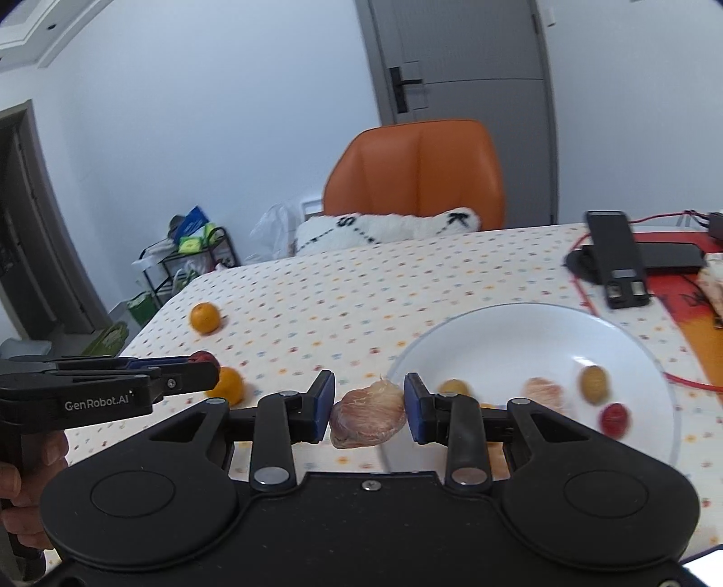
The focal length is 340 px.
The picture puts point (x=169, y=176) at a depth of 1.694 meters.
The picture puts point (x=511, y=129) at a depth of 1.417 meters.
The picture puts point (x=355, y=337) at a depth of 0.343 meters.
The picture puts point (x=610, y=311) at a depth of 0.286 meters.
